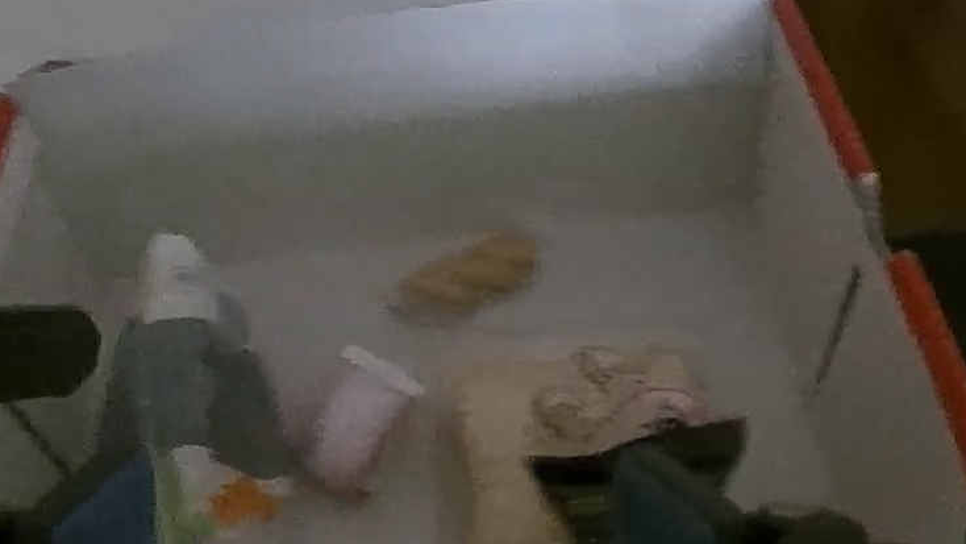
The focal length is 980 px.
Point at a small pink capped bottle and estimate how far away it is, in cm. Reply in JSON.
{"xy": [352, 412], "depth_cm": 31.6}
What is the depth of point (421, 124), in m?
0.353
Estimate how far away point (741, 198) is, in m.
0.377
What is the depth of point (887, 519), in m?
0.244
